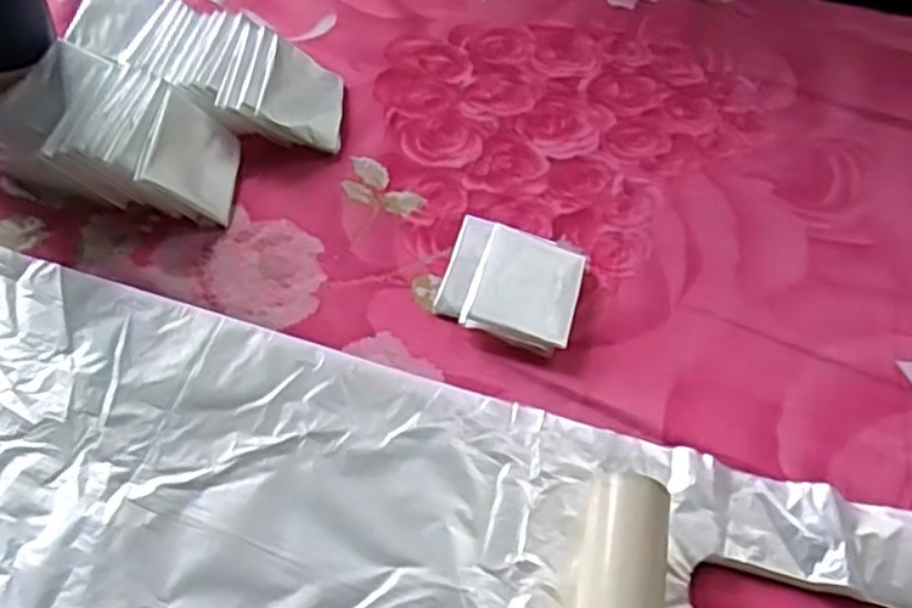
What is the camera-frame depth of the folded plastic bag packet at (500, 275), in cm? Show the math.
Edge pixels: (447, 264), (575, 310)
True size across the line of sight ≈ 8.9 cm
Apparent size = √((575 - 447)² + (310 - 264)²) = 136 px
Focal length ≈ 800 px
Distance from the camera = focal length · true size / apparent size = 800 · 8.9 / 136 = 52.4 cm
